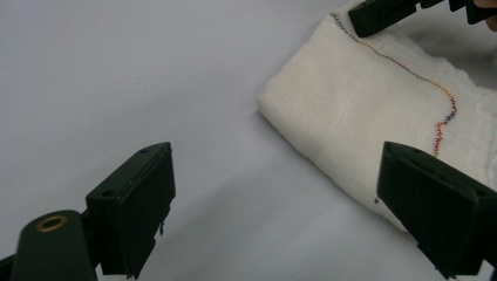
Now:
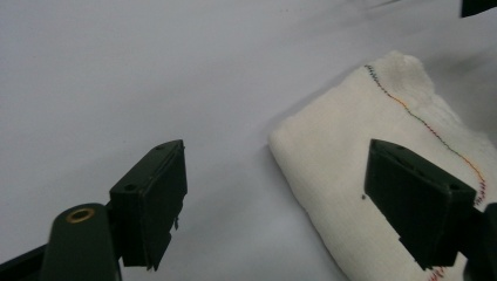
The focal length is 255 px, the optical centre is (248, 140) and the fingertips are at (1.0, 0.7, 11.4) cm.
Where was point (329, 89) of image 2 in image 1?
[301, 46]
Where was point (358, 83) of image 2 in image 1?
[326, 35]
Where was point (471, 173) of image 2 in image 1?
[442, 94]
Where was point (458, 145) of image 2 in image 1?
[426, 73]
